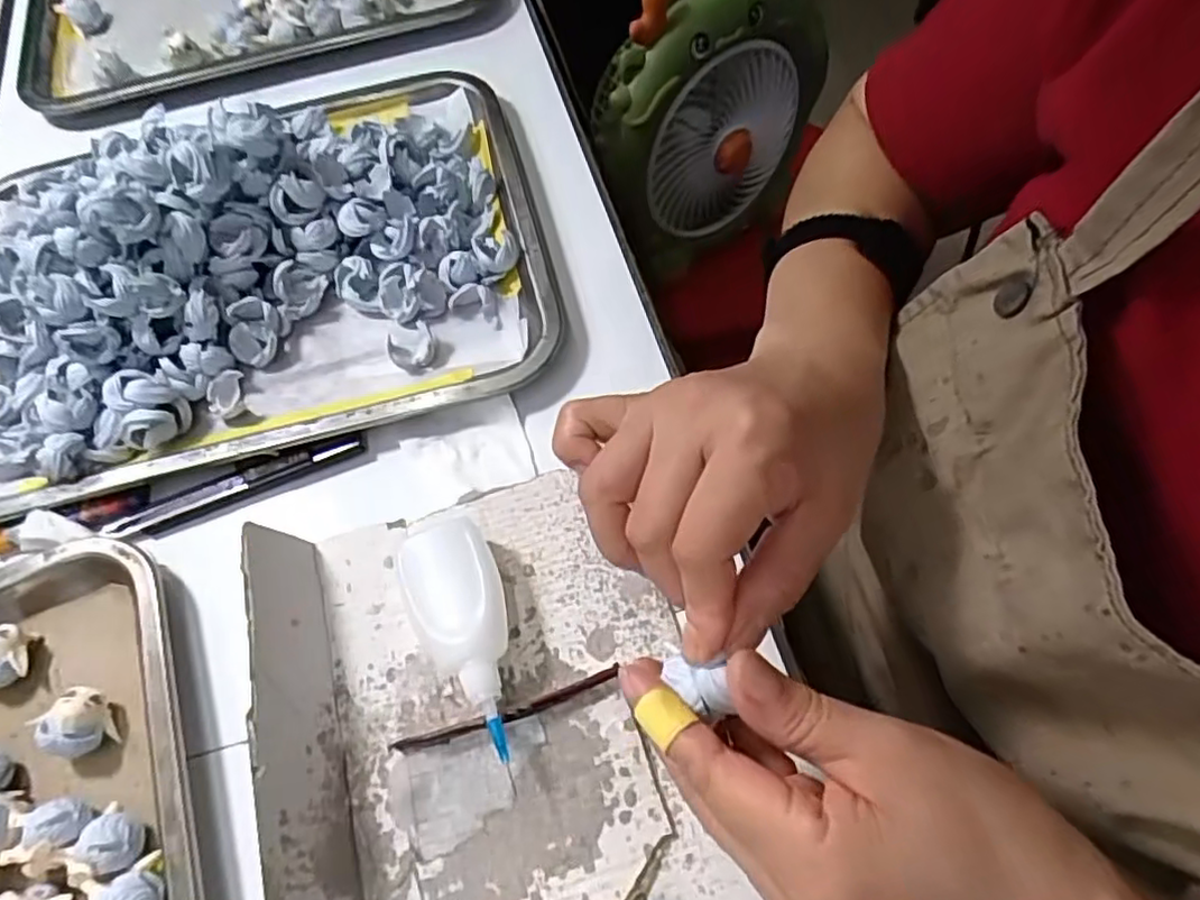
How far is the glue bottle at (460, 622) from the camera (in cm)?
31.5
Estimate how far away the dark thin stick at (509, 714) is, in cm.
30.4
